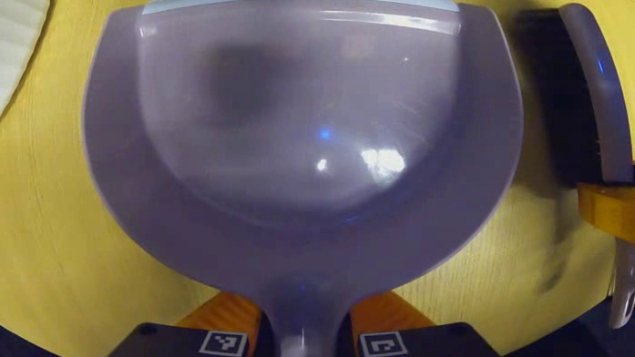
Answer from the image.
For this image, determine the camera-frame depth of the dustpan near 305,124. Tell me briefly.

Maybe 14.7cm.

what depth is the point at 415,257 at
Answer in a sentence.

The depth is 11.9cm.

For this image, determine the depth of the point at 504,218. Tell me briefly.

17.8cm, roughly.

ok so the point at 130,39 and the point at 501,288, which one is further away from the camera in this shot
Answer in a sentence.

The point at 501,288 is the more distant one.

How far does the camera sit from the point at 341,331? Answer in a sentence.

Its depth is about 9.2cm.

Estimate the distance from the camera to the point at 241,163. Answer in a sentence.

I'd estimate 14.8cm.

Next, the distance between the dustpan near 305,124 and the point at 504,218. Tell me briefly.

Straight line: 15.8cm.

